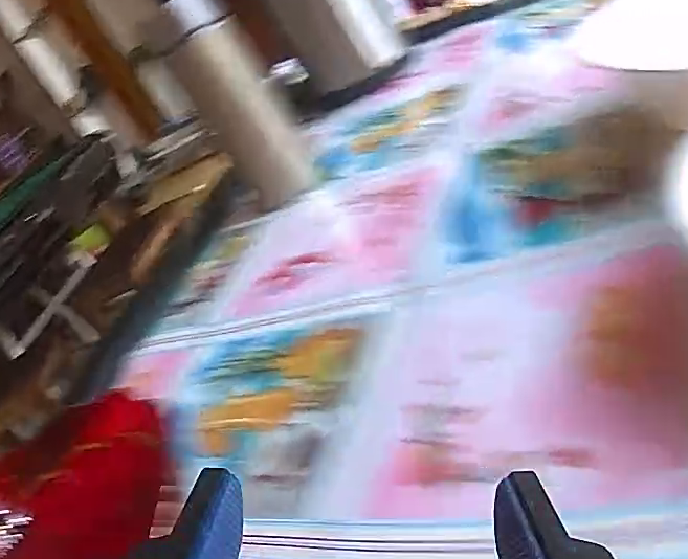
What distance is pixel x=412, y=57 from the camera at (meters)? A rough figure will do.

0.65

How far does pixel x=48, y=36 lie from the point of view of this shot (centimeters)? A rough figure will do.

287

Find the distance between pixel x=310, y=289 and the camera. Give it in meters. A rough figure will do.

0.39

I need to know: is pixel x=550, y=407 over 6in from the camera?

yes

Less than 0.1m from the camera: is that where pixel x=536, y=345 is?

no

